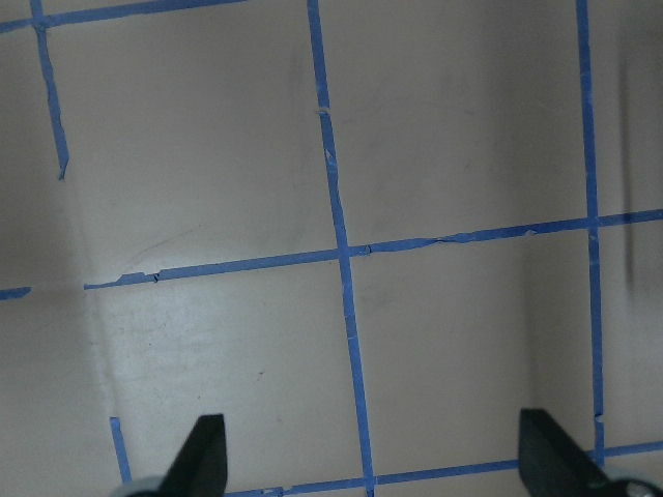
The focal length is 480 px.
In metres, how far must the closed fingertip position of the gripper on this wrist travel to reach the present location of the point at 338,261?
0.30

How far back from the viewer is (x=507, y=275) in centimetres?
46.0

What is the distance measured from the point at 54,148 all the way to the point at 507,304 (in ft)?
1.47

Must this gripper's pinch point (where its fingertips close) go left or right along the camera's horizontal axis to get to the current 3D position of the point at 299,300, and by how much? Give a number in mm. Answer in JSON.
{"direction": "left", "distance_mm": 44}

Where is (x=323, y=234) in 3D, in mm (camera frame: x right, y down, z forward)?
(-9, -13, 453)

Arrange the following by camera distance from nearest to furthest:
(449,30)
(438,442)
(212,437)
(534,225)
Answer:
(212,437), (449,30), (534,225), (438,442)

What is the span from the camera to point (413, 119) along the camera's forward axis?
437 millimetres

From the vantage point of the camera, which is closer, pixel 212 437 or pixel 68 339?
pixel 212 437

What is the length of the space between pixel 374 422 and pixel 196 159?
1.011 feet

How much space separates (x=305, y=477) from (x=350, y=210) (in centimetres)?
27.7

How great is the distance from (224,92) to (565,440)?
396 mm

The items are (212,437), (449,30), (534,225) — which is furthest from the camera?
(534,225)

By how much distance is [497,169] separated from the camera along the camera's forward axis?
1.459 feet

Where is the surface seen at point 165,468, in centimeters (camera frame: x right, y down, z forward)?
(-17.1, 22.4, 48.9)

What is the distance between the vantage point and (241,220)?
451 mm

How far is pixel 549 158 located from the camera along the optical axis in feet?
1.45

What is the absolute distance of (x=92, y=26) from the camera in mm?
423

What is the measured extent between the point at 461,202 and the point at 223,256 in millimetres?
229

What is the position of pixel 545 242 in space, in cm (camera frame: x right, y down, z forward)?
(20.0, -0.5, 45.6)

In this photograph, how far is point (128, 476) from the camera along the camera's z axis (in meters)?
0.49

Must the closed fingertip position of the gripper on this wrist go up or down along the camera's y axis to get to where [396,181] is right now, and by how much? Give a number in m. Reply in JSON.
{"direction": "up", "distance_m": 0.120}

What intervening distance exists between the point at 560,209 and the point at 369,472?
0.32 meters

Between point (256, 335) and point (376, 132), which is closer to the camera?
point (376, 132)

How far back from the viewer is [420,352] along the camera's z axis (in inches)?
18.57

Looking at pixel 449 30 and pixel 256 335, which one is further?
pixel 256 335

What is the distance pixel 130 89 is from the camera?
0.43 m

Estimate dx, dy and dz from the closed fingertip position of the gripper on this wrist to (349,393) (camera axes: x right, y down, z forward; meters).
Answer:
(0.004, 0.087, 0.318)
